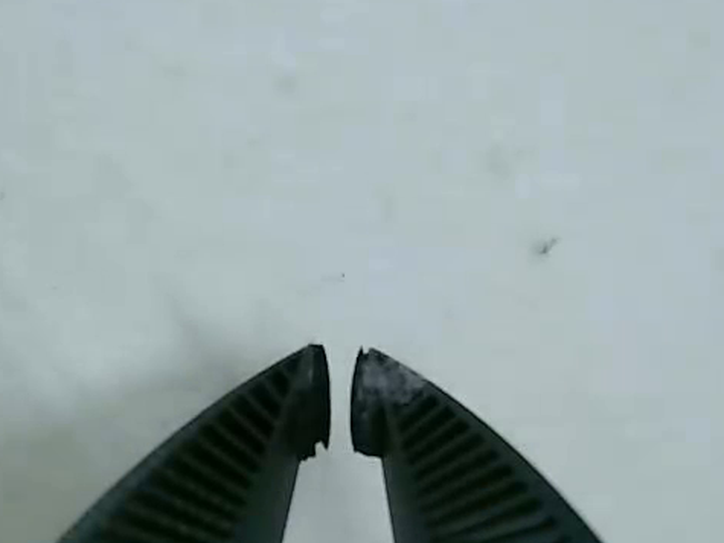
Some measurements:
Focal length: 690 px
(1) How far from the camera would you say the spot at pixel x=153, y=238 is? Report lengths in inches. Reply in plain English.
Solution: The range from the camera to the spot at pixel x=153, y=238 is 6 inches.
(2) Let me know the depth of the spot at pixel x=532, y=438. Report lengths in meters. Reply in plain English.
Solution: The estimated depth of the spot at pixel x=532, y=438 from the camera is 0.17 meters.
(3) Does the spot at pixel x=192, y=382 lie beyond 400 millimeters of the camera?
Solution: nope
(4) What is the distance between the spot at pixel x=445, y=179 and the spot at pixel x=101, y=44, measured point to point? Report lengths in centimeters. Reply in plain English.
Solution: Taking depth into account, the spot at pixel x=445, y=179 and the spot at pixel x=101, y=44 are 8 centimeters apart.
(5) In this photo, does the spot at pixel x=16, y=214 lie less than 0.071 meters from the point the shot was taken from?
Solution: nope
